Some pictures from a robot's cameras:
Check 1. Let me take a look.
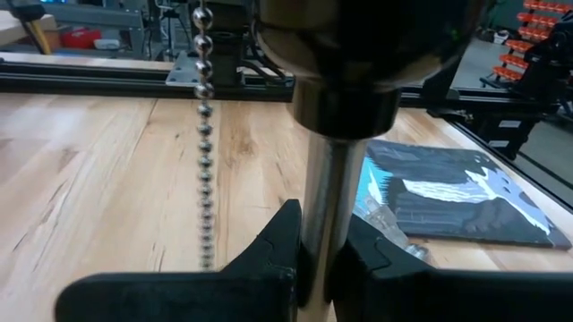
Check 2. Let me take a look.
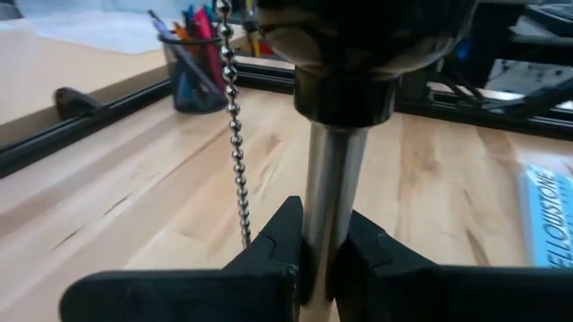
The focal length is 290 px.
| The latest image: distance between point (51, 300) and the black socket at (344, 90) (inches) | 9.2 |
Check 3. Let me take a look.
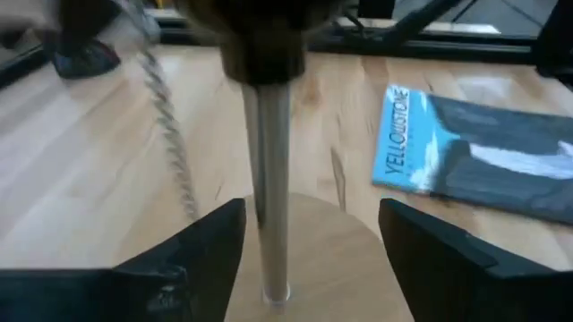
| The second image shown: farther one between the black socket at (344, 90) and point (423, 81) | point (423, 81) |
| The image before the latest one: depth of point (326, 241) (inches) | 2.8 |
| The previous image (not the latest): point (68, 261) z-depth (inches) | 8.1 |
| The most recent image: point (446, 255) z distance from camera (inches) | 2.7 |
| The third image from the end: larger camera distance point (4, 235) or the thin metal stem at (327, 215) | point (4, 235) |
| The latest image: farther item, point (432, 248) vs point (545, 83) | point (545, 83) |
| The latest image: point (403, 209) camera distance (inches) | 3.7 |
